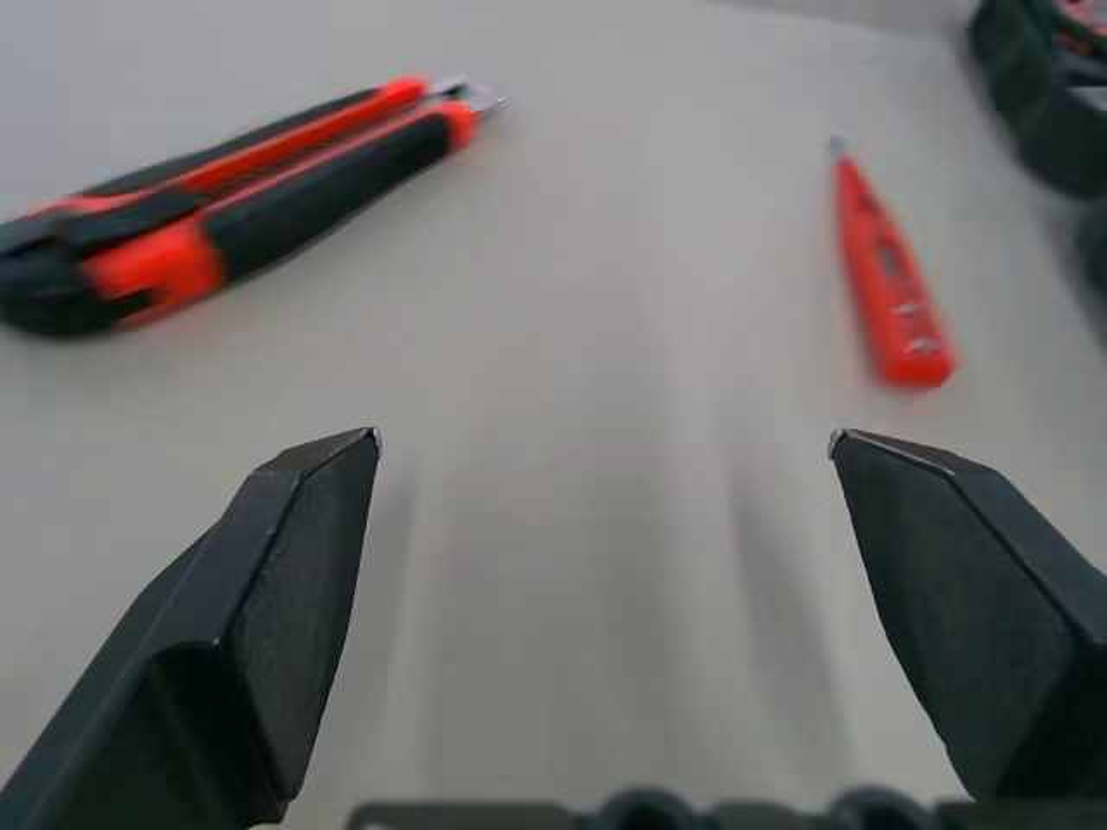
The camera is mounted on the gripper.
The slim orange tester screwdriver: how wide, in centimetres?
Answer:
1.9 centimetres
What's the distance to the slim orange tester screwdriver from the camera position?
[A] 17.7 centimetres [B] 9.6 centimetres
Answer:
[A]
Need depth of the orange-and-black utility knife from the camera.
[A] 44.0 centimetres [B] 15.8 centimetres [C] 26.4 centimetres [D] 73.5 centimetres
Answer:
[B]
